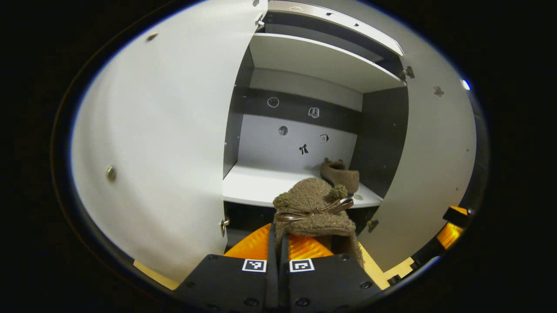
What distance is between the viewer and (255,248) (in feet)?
0.273

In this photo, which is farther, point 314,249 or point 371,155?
point 371,155

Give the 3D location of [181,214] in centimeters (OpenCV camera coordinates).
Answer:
(-11.9, 7.9, 12.9)

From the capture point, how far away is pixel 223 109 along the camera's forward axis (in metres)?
0.225

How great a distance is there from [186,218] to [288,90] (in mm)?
517

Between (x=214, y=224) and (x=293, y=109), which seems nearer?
(x=214, y=224)

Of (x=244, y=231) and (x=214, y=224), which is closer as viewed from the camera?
(x=214, y=224)

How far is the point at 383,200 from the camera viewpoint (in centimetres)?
30.9

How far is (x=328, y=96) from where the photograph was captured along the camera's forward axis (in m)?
0.467

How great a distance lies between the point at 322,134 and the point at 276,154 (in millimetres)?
198

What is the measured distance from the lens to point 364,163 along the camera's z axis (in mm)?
455

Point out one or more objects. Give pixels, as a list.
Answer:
- fuzzy brown shoe [315,208]

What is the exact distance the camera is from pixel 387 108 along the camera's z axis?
32.8 centimetres

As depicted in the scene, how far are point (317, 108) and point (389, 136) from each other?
290mm

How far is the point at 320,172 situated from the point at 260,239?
43.8 centimetres

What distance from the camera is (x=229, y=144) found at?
37.3 cm

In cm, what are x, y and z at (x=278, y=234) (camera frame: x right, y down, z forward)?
(0.1, 7.4, 10.3)

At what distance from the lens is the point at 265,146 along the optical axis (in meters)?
0.519
